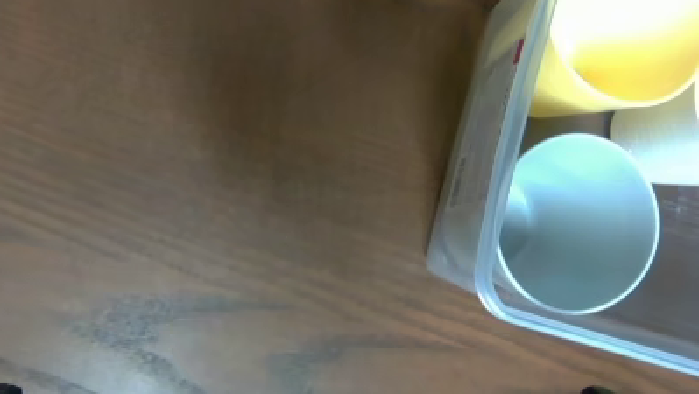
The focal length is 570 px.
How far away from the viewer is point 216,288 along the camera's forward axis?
30.3 centimetres

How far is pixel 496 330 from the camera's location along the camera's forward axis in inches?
13.22

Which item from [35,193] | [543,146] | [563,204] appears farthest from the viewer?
[563,204]

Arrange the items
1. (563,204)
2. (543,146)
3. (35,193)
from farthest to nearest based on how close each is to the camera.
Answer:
(563,204) → (35,193) → (543,146)

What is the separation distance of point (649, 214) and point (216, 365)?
0.727 ft

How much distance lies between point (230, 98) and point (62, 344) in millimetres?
159

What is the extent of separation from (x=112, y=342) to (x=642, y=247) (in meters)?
0.260

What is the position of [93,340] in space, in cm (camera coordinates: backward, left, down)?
(-28.8, 13.6, 7.6)

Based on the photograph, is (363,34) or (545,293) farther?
(363,34)

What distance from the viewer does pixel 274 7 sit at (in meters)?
0.317

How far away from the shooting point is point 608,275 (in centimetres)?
26.7

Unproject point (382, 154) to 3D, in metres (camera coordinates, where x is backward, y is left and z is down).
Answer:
(-0.326, -0.018, -0.023)

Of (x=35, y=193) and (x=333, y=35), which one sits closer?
(x=35, y=193)

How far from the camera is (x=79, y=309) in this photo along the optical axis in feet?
0.941

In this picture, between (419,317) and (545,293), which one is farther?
(419,317)

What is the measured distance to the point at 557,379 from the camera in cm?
34.3

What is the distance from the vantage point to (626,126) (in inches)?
12.82

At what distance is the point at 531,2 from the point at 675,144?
102 mm

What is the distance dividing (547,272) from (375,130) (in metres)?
0.117

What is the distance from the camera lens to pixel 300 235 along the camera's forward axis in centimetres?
31.4

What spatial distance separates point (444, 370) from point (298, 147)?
0.494 feet

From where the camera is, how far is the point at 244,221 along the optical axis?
30.8 cm

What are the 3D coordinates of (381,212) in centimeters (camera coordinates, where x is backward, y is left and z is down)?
(-32.4, -1.7, 0.9)
